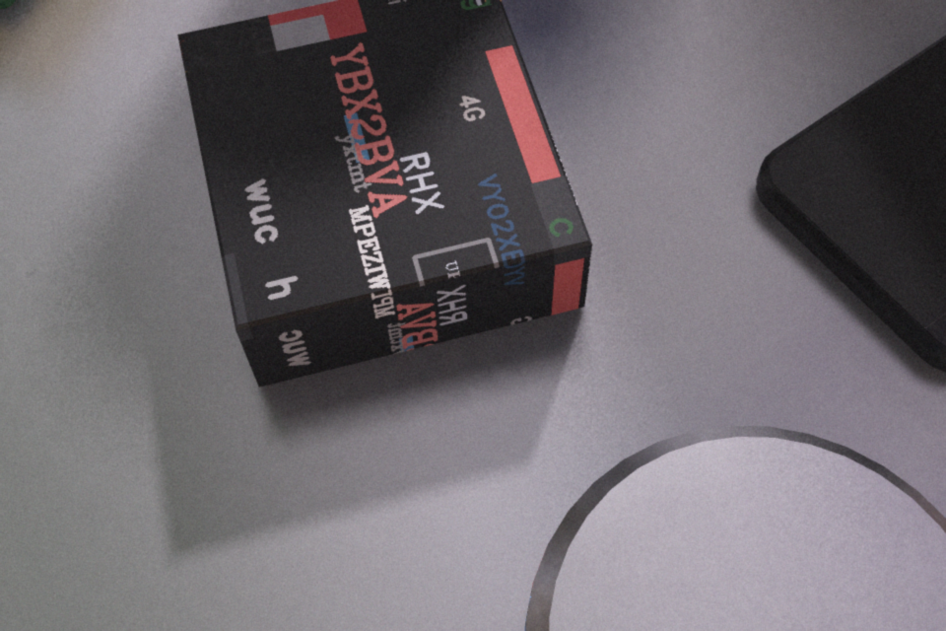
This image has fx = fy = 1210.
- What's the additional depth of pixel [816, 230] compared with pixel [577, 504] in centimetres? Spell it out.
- Six centimetres
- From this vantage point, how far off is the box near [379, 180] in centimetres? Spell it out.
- Twenty-six centimetres
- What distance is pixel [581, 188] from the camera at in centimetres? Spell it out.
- Thirty centimetres
